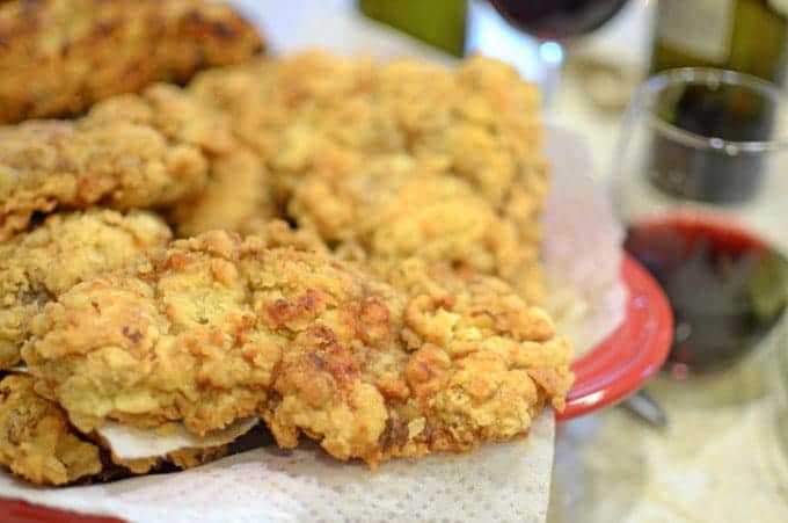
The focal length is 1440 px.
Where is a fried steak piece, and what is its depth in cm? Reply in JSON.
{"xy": [301, 348], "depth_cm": 41.7}
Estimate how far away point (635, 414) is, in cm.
53.2
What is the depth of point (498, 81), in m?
0.527
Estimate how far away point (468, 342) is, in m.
0.434
